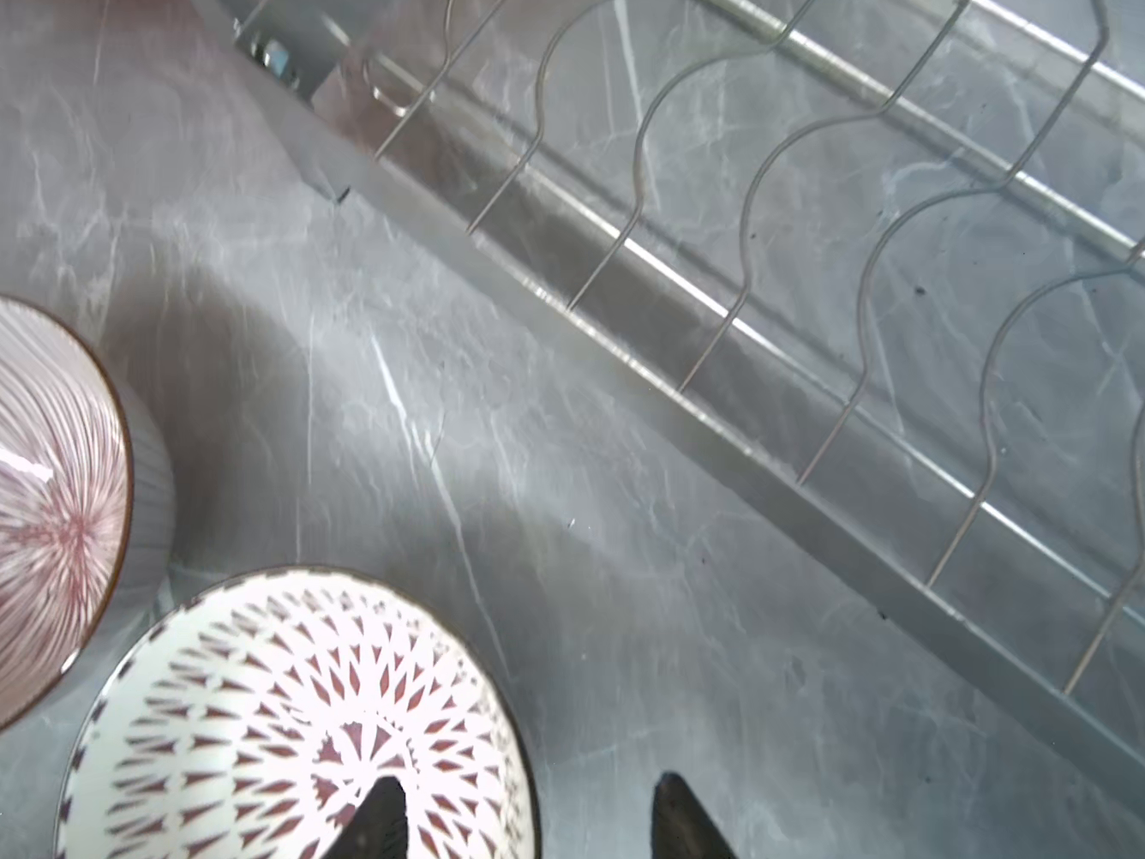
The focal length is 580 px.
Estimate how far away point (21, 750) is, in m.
0.198
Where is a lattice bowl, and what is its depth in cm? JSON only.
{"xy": [260, 734], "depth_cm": 17.6}
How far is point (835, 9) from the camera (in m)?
0.226
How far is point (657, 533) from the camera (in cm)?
19.5
